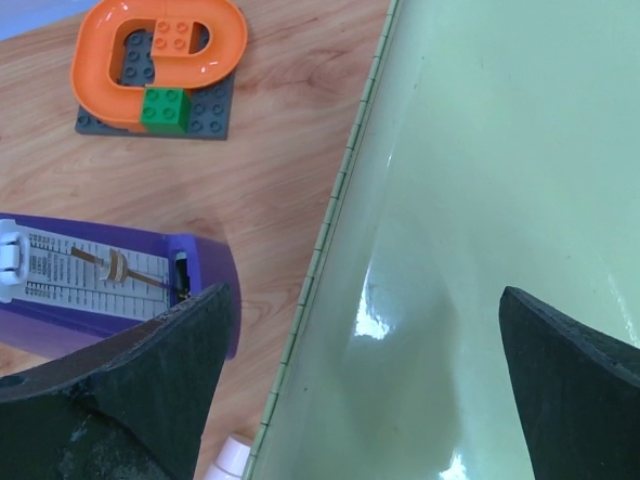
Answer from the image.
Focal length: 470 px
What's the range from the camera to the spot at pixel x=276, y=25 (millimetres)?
Close to 438 mm.

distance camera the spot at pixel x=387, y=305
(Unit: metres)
Roughly 0.177 m from the viewpoint.

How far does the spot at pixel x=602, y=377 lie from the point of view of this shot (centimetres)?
It's about 8.1 cm away.

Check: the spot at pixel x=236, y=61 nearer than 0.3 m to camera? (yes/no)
no

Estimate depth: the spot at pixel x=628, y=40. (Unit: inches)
The camera is 7.9 in from the spot at pixel x=628, y=40.

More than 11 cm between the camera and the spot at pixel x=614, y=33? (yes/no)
yes

